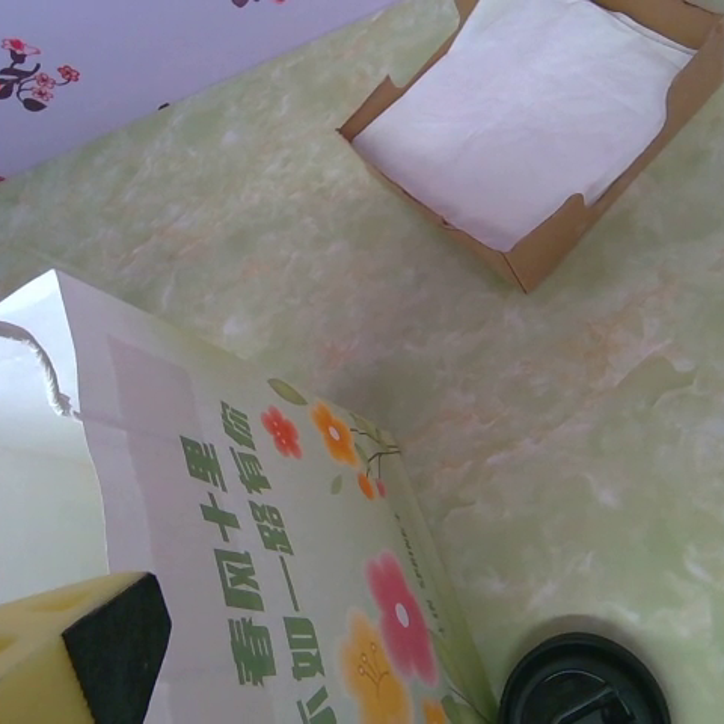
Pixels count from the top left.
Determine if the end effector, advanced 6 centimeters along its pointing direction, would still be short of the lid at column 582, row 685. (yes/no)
Yes.
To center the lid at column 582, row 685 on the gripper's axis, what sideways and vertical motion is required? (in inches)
Right by 2.8 inches and down by 8.3 inches.
